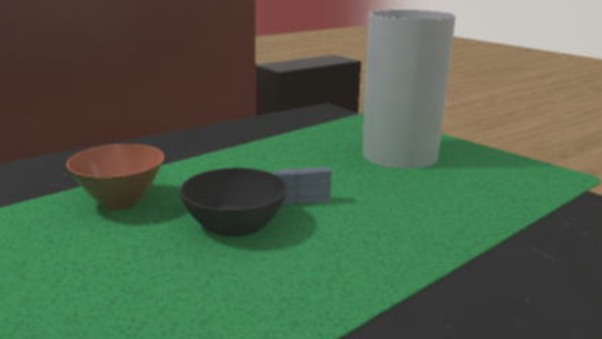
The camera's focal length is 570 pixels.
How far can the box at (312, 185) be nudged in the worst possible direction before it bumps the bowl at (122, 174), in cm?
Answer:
10.6 cm.
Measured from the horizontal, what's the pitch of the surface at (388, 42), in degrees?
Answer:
90 degrees.
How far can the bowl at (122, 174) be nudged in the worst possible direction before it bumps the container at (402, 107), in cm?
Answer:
23.7 cm.
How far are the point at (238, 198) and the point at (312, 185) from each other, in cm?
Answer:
7.1 cm.
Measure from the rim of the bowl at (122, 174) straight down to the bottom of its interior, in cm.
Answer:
3.8 cm.
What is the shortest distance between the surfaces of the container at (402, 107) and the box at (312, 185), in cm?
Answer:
11.0 cm.
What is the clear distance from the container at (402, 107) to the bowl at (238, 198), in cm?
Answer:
16.3 cm.
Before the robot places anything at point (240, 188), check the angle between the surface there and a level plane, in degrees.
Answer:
59 degrees.
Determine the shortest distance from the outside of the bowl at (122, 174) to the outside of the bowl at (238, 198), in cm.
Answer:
3.1 cm.
